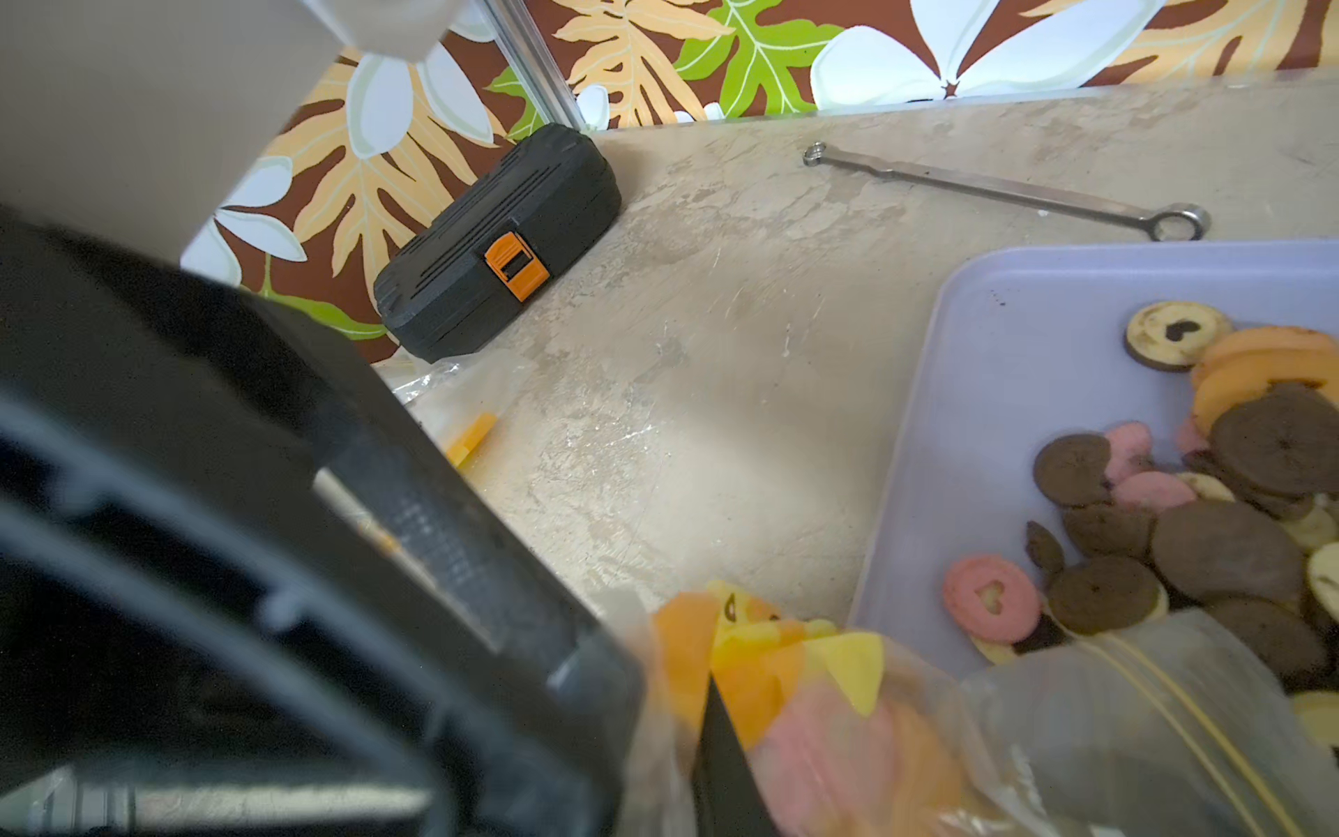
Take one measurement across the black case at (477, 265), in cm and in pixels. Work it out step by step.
Real size ≈ 23.5 cm
Opposite edges: (397, 338), (601, 155)
Apparent size = √((601 − 397)² + (338 − 155)²) = 274 px
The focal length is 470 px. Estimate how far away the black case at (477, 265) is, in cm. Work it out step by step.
Distance from the camera = focal length × real size / apparent size = 470 × 23.5 / 274 = 40.3 cm
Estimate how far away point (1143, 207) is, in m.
0.239
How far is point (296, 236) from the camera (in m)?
0.483
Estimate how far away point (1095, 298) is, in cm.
22.3
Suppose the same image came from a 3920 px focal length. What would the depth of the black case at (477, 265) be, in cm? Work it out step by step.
Distance from the camera = focal length × real size / apparent size = 3920 × 23.5 / 274 = 336.2 cm
